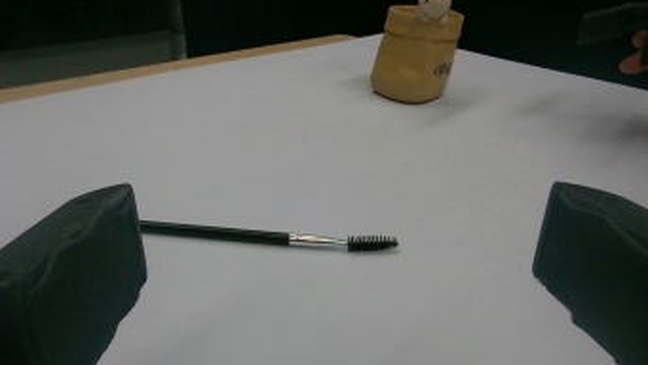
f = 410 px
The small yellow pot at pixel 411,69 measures 6.9 cm across.
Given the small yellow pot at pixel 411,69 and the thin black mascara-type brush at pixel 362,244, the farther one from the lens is the small yellow pot.
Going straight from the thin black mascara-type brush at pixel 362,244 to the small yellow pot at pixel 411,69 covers 24.2 cm.
